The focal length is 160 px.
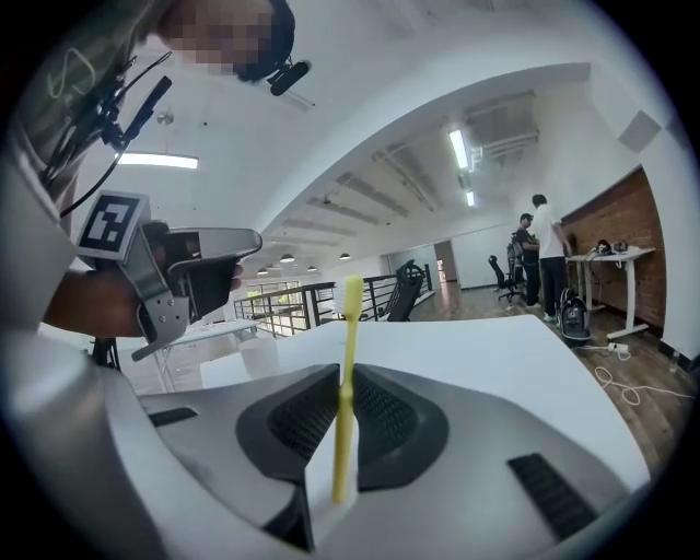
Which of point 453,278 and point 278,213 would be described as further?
point 453,278

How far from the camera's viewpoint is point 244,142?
5.963 ft

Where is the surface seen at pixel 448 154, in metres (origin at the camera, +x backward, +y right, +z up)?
(-2.638, 2.085, 2.587)

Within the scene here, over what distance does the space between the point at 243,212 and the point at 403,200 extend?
454.1 centimetres

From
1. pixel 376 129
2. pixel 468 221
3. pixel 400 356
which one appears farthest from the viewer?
pixel 468 221

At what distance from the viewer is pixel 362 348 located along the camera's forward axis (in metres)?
0.421

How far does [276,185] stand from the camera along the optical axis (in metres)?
2.163

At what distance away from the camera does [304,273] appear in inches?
241.32

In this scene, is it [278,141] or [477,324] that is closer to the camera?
[477,324]

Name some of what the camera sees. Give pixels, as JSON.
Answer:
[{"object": "yellow toothbrush", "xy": [348, 361]}]

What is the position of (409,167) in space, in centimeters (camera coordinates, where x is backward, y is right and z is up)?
(-313.7, 134.7, 246.6)

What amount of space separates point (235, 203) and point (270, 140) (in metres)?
2.130

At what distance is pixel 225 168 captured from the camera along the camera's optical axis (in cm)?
220.1

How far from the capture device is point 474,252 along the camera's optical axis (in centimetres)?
434.8

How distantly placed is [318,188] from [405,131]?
1.088 meters

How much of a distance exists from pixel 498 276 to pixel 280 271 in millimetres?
6528

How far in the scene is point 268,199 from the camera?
237.2 centimetres

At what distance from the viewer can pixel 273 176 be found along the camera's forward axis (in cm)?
221.3
